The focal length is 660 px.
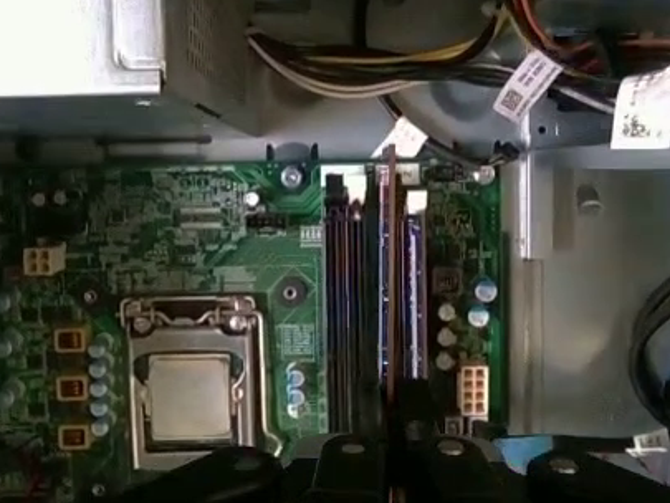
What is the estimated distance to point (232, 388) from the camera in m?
0.248

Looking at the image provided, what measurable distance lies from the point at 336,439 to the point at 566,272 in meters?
0.172

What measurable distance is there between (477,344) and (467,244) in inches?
1.51

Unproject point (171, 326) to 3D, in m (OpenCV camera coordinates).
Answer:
(-0.061, 0.028, 0.245)

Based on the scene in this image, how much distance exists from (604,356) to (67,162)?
0.743 ft

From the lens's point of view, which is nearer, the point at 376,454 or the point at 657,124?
the point at 376,454

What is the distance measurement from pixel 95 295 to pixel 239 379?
2.45 inches

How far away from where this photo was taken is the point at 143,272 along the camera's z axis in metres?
0.246

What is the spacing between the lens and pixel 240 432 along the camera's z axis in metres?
0.251

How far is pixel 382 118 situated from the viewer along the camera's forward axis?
249 mm

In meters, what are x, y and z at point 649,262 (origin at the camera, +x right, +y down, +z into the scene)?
(0.129, 0.004, 0.267)

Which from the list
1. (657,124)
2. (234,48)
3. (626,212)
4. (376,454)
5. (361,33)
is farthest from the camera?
(626,212)

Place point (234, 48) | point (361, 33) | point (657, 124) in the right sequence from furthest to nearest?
point (361, 33) → point (234, 48) → point (657, 124)

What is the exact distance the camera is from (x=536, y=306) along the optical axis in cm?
26.8

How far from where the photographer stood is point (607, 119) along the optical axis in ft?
0.799

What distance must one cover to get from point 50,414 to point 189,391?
0.055m

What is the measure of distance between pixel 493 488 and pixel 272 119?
177mm

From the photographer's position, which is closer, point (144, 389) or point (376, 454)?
point (376, 454)

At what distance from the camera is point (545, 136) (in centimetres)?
24.7

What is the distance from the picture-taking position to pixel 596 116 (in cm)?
24.5

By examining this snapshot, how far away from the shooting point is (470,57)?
234 mm

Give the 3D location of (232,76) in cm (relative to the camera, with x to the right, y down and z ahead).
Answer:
(-2.9, -4.9, 18.1)

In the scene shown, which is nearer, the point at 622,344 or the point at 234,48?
the point at 234,48
